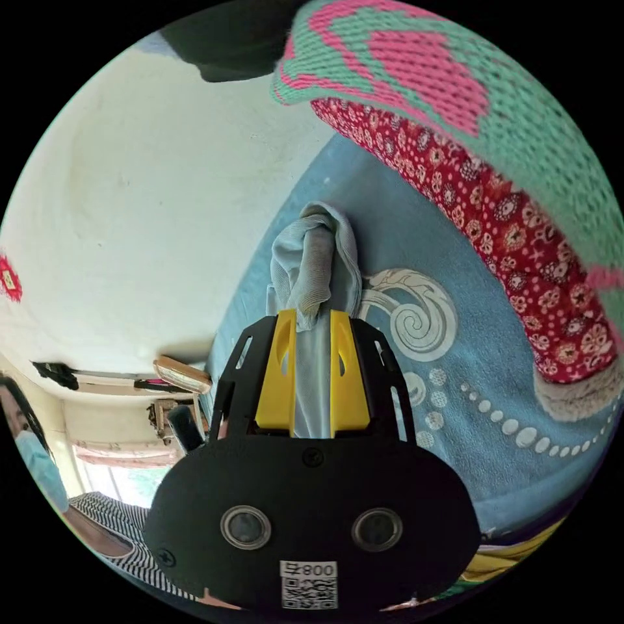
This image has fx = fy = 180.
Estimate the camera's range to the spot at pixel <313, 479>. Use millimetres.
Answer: 39 millimetres.
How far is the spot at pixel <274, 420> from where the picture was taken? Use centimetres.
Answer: 6.0 centimetres.
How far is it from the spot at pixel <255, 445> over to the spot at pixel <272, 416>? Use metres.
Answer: 0.016 metres.
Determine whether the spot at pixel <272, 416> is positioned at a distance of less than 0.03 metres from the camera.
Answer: No.
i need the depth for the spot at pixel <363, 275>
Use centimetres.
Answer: 18.5 centimetres.
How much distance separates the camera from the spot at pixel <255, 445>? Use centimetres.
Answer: 4.6 centimetres.
